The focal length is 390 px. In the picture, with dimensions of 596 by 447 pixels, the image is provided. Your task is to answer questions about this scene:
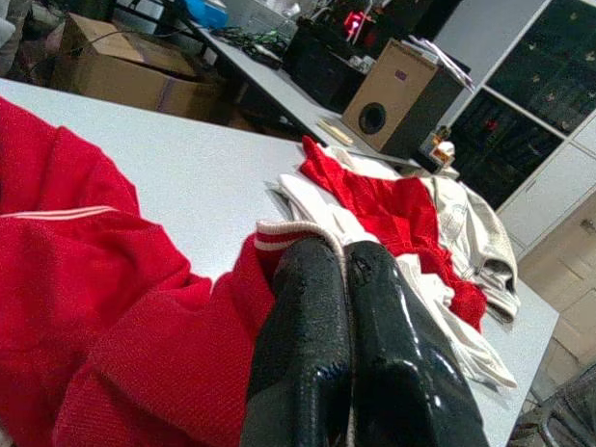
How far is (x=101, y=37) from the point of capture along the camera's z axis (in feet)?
3.978

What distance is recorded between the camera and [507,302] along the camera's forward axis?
779 millimetres

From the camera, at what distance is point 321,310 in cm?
6.5

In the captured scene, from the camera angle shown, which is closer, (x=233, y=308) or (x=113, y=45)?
(x=233, y=308)

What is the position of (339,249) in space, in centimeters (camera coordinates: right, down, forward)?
(0.9, 0.6, 8.9)

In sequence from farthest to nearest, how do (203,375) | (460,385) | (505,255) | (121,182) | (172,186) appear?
(505,255) → (172,186) → (121,182) → (203,375) → (460,385)

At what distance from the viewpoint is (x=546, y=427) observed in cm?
111.2

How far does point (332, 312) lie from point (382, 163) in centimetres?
125.9

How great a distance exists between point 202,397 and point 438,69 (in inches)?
51.33

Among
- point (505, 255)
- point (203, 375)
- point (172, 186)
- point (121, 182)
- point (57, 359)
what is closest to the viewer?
point (203, 375)

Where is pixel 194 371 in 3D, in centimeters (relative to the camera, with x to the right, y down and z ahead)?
(-2.8, 4.0, 10.3)

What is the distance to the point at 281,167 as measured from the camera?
79.0cm

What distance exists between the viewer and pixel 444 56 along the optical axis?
48.34 inches

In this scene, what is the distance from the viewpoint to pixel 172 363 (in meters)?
0.109

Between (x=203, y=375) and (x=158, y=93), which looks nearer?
(x=203, y=375)

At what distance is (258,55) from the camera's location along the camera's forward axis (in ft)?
4.717

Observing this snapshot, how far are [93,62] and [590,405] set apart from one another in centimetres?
181.9

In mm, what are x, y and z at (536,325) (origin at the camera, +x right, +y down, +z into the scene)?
(542, 232, 868)

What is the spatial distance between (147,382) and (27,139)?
34.0cm

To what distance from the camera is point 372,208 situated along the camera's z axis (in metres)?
0.805

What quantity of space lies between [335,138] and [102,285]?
1016mm

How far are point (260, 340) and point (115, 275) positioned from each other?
0.190 meters

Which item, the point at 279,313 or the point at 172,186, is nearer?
the point at 279,313
